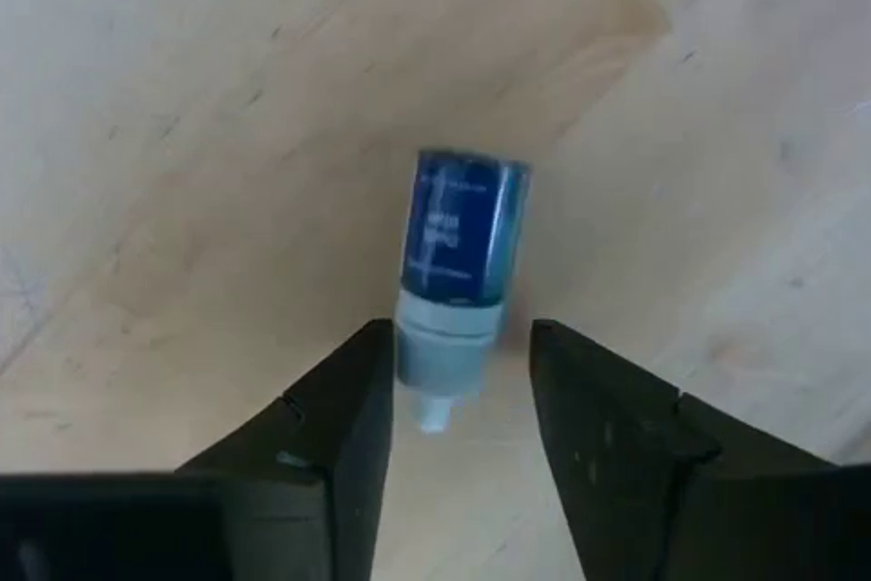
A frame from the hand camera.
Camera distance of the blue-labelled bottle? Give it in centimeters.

9.2 centimeters

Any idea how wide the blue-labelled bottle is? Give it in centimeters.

1.8 centimeters

